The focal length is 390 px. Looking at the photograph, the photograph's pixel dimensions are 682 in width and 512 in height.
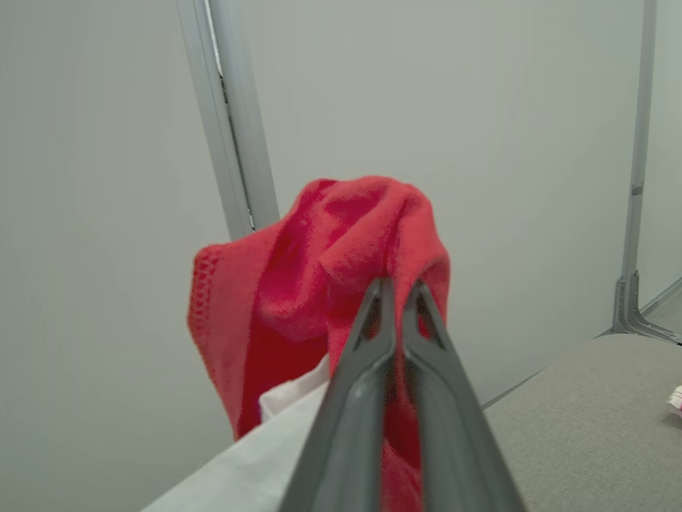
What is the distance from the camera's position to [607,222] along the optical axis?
0.95 m

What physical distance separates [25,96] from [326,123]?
0.33 m

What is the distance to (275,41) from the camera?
52.9cm

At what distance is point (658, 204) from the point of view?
105.2cm

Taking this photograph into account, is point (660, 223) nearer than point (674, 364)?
No

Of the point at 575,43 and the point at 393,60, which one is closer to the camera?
the point at 393,60

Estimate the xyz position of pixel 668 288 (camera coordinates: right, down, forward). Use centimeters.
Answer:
(114.3, 11.4, 119.3)

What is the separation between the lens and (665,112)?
0.96 metres

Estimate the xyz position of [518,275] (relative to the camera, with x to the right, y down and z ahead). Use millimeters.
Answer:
(396, 46, 829)

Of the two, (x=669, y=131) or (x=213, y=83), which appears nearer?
(x=213, y=83)

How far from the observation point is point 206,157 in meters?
0.52

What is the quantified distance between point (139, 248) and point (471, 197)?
54.4cm

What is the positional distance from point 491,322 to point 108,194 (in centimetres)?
71.0

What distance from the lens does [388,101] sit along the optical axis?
61.5 cm

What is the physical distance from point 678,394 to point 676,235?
3.650ft

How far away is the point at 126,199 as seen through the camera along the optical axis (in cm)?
49.1

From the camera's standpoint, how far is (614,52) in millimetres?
834
